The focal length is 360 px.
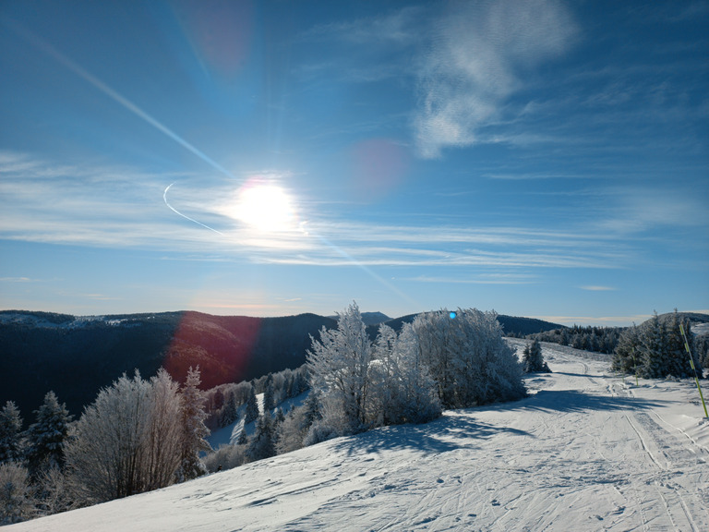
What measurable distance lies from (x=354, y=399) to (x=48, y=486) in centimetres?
2237

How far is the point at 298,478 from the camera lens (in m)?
8.40

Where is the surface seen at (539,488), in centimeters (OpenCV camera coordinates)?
(326, 392, 641)

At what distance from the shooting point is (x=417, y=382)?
58.3 ft

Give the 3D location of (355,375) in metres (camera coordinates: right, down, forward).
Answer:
(0.07, 5.41, 18.00)

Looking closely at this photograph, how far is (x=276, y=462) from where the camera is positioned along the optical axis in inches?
440

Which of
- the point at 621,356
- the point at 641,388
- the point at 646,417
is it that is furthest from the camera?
the point at 621,356

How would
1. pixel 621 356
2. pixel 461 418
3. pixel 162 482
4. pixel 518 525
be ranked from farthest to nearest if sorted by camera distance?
pixel 621 356, pixel 162 482, pixel 461 418, pixel 518 525

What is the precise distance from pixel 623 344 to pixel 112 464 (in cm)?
5031

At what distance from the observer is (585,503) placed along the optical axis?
5633mm

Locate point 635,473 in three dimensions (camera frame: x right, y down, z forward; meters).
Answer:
(5.45, 4.02, 7.05)

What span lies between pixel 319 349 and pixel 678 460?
13.8 m

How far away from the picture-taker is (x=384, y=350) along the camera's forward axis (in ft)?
63.6

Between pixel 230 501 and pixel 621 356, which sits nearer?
pixel 230 501

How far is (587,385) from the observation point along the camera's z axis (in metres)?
31.0

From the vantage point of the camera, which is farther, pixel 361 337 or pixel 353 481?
pixel 361 337

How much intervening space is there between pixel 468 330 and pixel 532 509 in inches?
838

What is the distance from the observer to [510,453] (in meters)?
9.19

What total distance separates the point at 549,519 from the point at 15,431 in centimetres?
4423

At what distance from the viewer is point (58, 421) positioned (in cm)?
3120

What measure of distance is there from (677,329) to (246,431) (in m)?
77.1

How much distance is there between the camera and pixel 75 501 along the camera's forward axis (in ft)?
60.6

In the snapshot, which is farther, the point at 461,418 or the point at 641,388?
the point at 641,388
